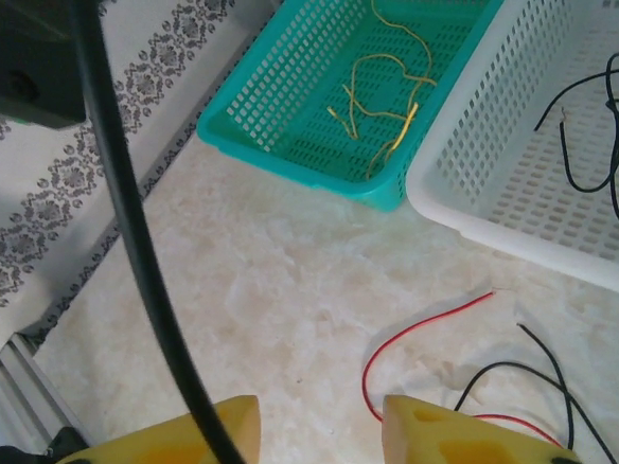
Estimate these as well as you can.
Question: How far past the fingertips, in the pointing direction, is the white basket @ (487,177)?
Answer: 32.3 centimeters.

Question: Do you need to move left to be aligned with the white basket? (Y/N)
Answer: N.

